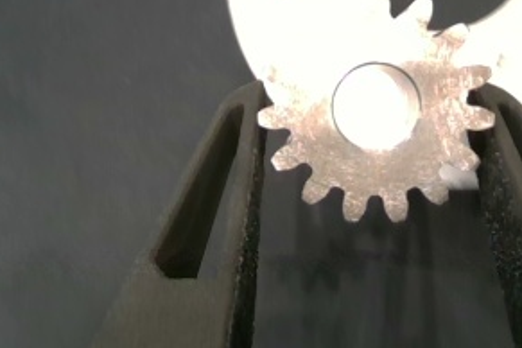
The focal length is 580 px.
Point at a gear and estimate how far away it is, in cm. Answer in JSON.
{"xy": [384, 78], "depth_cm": 10.3}
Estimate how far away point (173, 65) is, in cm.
20.0
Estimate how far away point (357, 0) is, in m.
0.103
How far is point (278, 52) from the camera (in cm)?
10.4
